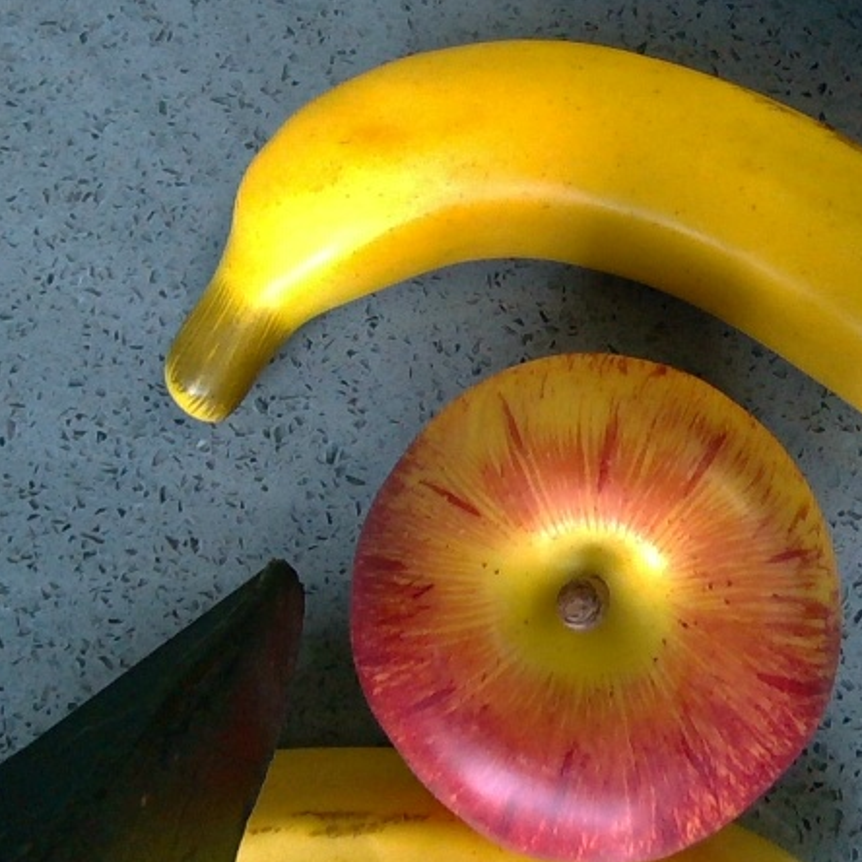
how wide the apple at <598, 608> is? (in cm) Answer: I'd estimate 6.6 cm.
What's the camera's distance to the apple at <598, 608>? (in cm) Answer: I'd estimate 9.8 cm.
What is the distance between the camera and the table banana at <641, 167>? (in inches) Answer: Somewhere near 5.5 in.
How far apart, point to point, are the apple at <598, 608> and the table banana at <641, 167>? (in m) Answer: roughly 0.082 m
